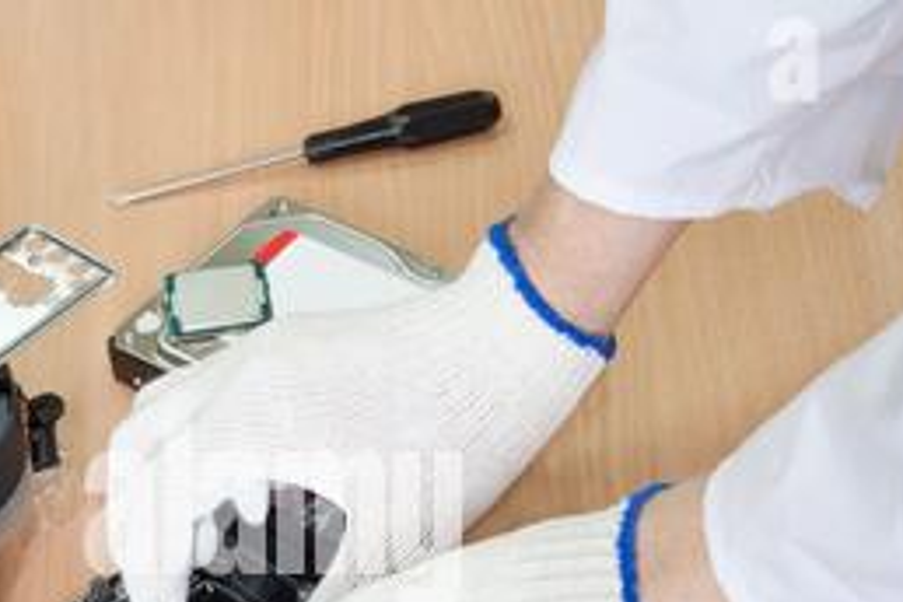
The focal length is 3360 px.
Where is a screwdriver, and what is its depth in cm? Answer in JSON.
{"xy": [351, 141], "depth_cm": 134.2}
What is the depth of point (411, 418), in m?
1.179
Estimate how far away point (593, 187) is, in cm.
117.3
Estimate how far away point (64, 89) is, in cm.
137.6
